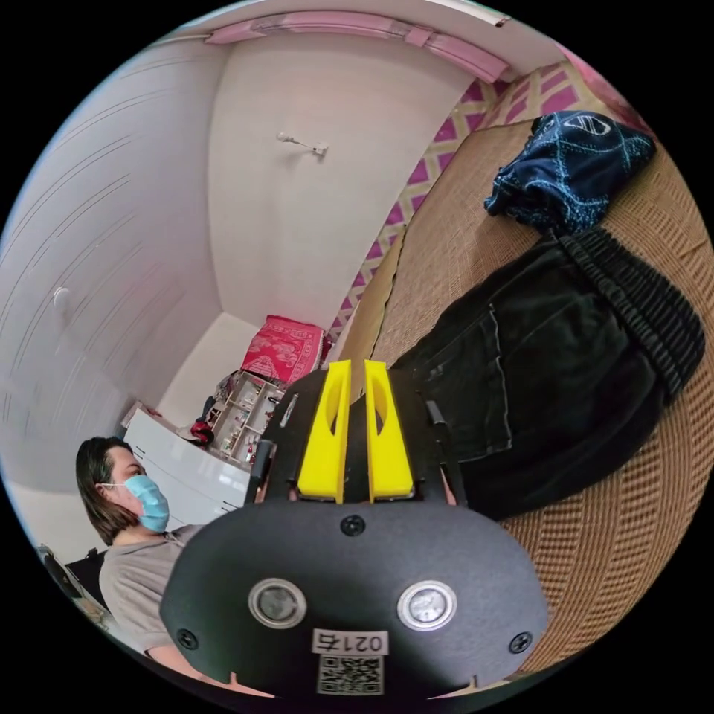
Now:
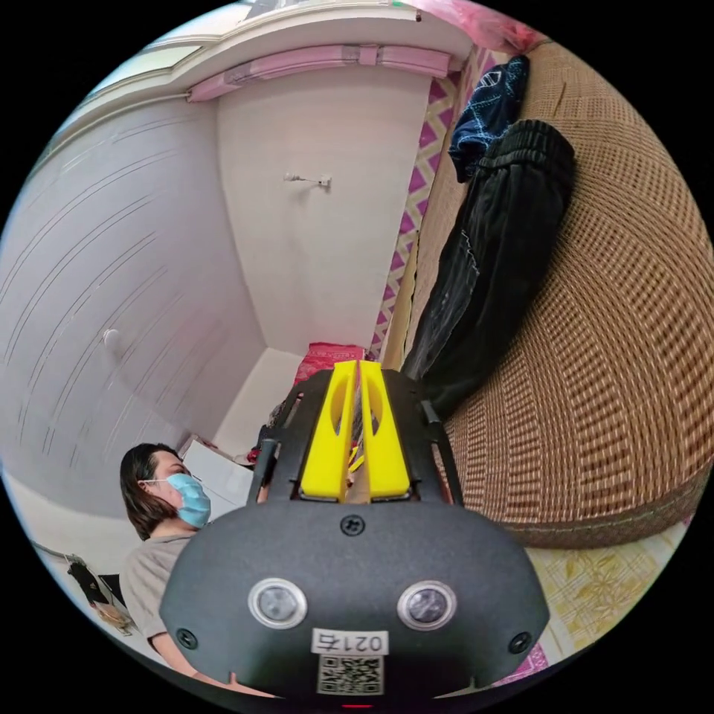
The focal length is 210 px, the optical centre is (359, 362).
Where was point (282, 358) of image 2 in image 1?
[236, 326]
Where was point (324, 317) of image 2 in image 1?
[287, 292]
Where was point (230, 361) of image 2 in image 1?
[182, 325]
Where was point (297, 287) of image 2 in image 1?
[264, 256]
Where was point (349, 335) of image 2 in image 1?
[310, 314]
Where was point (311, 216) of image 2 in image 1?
[296, 183]
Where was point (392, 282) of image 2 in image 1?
[365, 271]
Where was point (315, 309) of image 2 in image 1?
[280, 282]
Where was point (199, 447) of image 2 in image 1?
[144, 417]
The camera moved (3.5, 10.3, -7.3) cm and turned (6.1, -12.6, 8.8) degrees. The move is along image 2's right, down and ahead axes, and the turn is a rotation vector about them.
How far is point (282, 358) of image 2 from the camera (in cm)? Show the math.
In image 1: (236, 326)
Lens distortion: too large to triangulate
Estimated depth: about 348.5 cm
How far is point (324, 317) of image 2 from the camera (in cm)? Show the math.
In image 1: (287, 292)
Lens distortion: small
Corrected for the turn = (287, 292) rotated by (-6.1, 12.6, -8.8) degrees = (329, 326)
Parallax in y = 326 - 317 = 9 px, too small to triangulate
Estimated depth: about 272.0 cm
